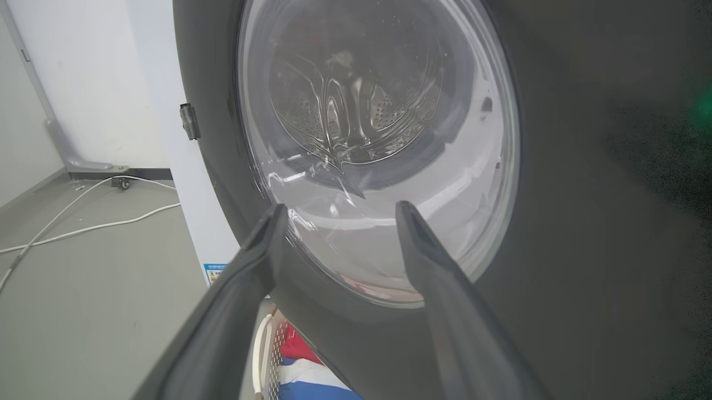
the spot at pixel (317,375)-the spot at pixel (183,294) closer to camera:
The spot at pixel (317,375)
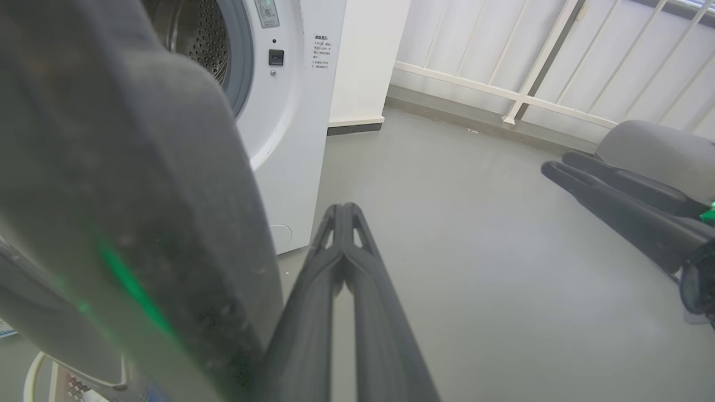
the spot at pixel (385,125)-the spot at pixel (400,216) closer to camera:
The spot at pixel (400,216)
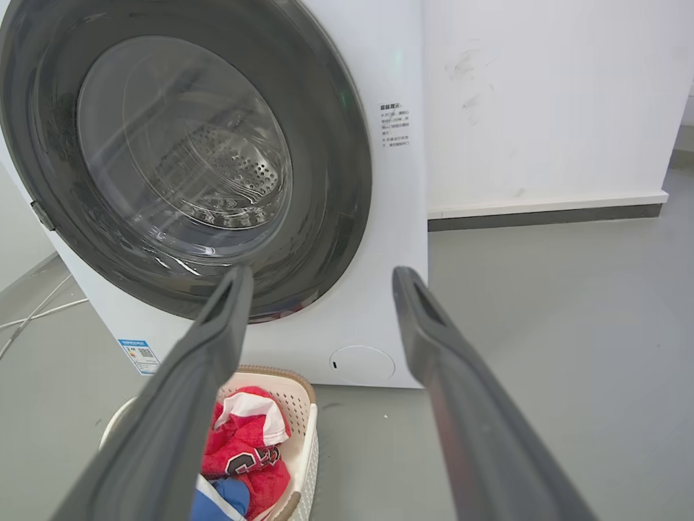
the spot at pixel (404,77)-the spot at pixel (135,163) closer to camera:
The spot at pixel (404,77)
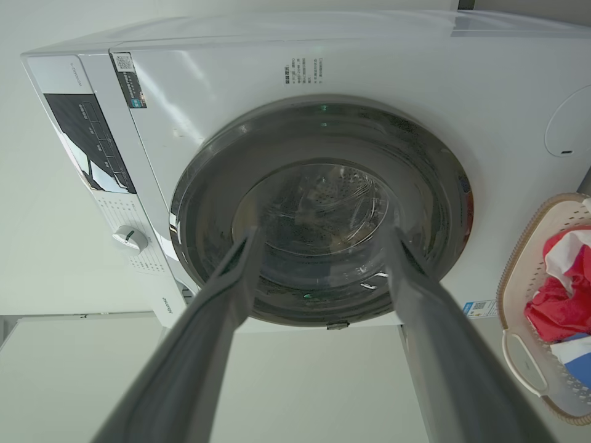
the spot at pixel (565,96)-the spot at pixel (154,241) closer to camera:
The spot at pixel (565,96)
